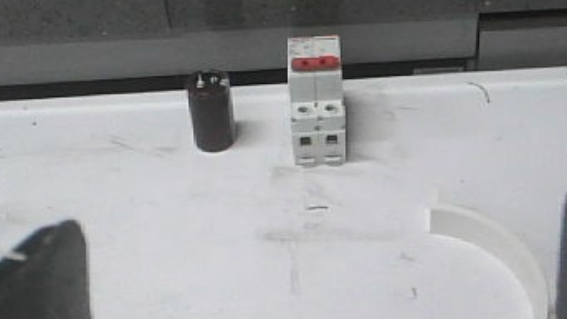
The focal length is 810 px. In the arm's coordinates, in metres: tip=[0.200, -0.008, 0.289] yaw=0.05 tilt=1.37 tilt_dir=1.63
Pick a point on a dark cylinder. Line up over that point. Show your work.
Dark cylinder: at (207, 86)
Where the gripper would land: below the image
Gap right in the image ≈ -0.091 m
Gap up in the image ≈ 0.363 m
Image right, in the arm's axes = (cos(yaw), sin(yaw)) = (cos(0.05), sin(0.05)) = (0.999, 0.050)
Image up, in the arm's axes = (-sin(yaw), cos(yaw)) = (-0.050, 0.999)
Move = gap right × image right + gap up × image up = -0.091 × (0.999, 0.050) + 0.363 × (-0.050, 0.999) = (-0.109, 0.358) m
Target = tip + move = (0.200, -0.008) + (-0.109, 0.358) = (0.091, 0.350) m
Distance to move = √((-0.109)² + 0.358²) = 0.374 m
Lined up already (within 0.02 m)? 0.374 ≥ 0.02, so no
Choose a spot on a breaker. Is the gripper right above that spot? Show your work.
Breaker: at (313, 57)
Where the gripper would land: below the image
Gap right in the image ≈ -0.019 m
Gap up in the image ≈ 0.361 m
Image right, in the arm's axes = (cos(yaw), sin(yaw)) = (cos(0.05), sin(0.05)) = (0.999, 0.050)
Image up, in the arm's axes = (-sin(yaw), cos(yaw)) = (-0.050, 0.999)
Move = gap right × image right + gap up × image up = -0.019 × (0.999, 0.050) + 0.361 × (-0.050, 0.999) = (-0.037, 0.360) m
Target = tip + move = (0.200, -0.008) + (-0.037, 0.360) = (0.163, 0.352) m
Distance to move = √((-0.037)² + 0.360²) = 0.362 m
Lined up (within 0.02 m)? 0.362 ≥ 0.02, so no
